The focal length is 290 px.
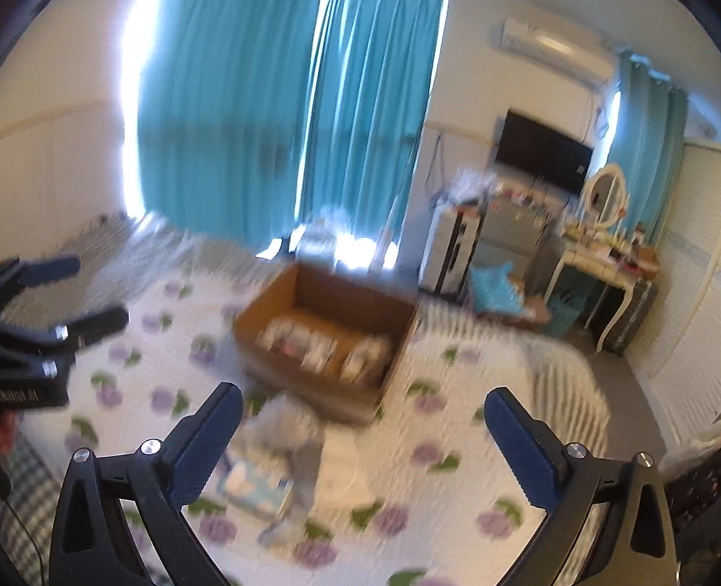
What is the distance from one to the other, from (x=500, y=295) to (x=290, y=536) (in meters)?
1.52

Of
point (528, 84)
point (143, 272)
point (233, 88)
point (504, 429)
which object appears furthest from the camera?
point (528, 84)

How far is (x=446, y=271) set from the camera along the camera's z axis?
1895 mm

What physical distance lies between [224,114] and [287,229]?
1.22m

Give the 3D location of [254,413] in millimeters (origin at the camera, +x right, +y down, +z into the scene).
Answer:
(-154, 173, 375)

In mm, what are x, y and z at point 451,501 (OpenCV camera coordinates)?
(110, 251, 273)

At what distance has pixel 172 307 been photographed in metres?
0.50

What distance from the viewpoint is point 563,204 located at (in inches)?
68.87

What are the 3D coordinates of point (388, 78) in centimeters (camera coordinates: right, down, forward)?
(20.8, -163.8, 176.4)

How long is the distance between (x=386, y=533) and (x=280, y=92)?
7.199ft

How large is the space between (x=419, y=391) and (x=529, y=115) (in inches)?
83.68

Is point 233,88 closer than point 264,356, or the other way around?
point 264,356

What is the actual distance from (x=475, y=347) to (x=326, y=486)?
0.37 metres

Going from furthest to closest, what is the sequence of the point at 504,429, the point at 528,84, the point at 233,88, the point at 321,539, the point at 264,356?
the point at 528,84 > the point at 233,88 > the point at 264,356 > the point at 321,539 > the point at 504,429

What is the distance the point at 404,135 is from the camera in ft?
6.56

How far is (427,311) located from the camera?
24.63 inches

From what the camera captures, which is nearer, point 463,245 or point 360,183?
point 463,245

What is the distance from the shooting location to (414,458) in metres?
0.35

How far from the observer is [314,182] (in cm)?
230.1

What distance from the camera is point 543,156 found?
63.06 inches

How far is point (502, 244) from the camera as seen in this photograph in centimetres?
171.7

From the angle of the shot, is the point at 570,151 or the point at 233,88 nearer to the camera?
the point at 233,88

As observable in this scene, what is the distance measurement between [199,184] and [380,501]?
1.55m
